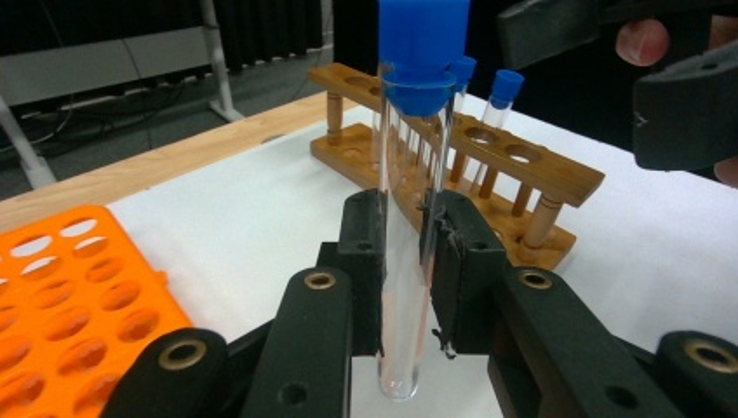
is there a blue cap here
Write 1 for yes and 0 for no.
1
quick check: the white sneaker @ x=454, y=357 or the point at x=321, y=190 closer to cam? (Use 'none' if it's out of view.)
none
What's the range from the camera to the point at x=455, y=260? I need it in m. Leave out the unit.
0.079
